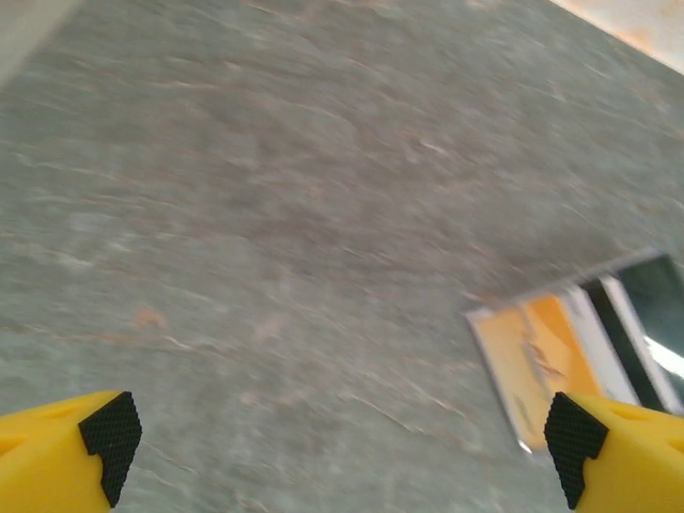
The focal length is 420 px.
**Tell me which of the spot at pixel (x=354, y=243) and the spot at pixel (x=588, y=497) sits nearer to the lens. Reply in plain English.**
The spot at pixel (x=588, y=497) is nearer the lens.

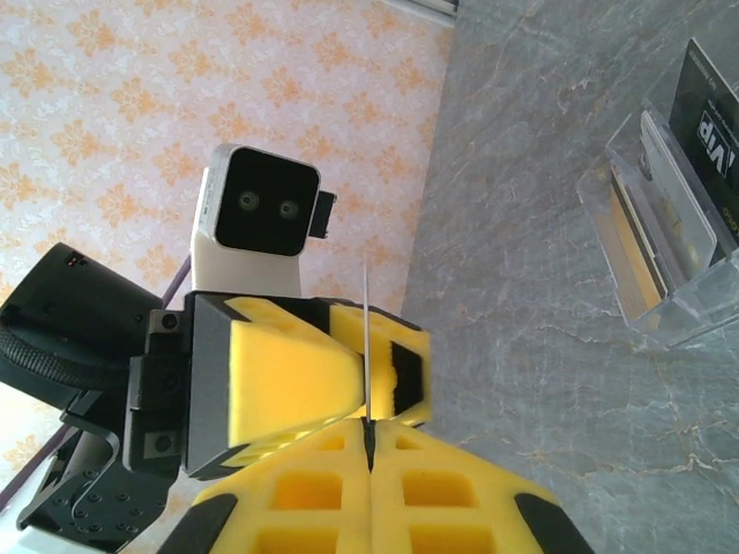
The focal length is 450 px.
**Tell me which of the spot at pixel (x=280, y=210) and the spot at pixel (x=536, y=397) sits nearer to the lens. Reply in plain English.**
The spot at pixel (x=280, y=210) is nearer the lens.

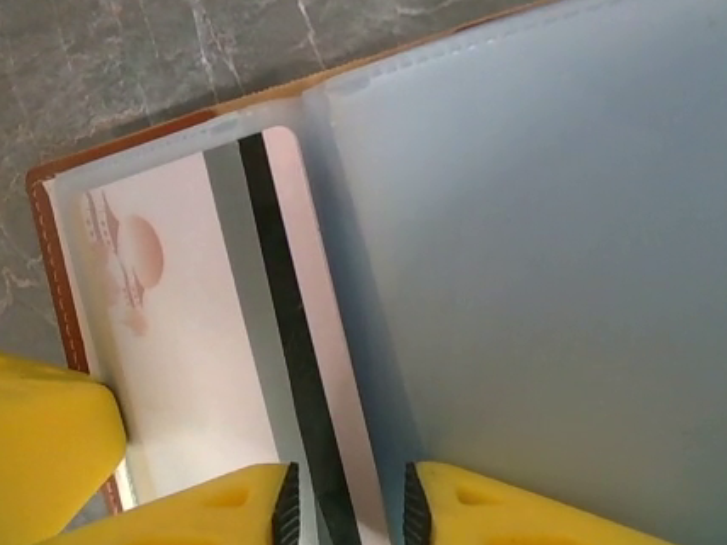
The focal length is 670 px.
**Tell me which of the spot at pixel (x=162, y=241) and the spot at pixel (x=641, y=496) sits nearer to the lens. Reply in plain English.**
The spot at pixel (x=641, y=496) is nearer the lens.

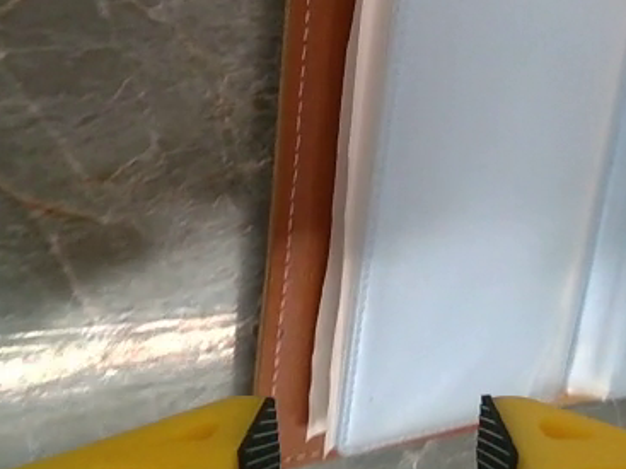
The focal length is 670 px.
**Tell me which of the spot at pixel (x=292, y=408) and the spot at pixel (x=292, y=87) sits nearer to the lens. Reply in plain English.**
The spot at pixel (x=292, y=87) is nearer the lens.

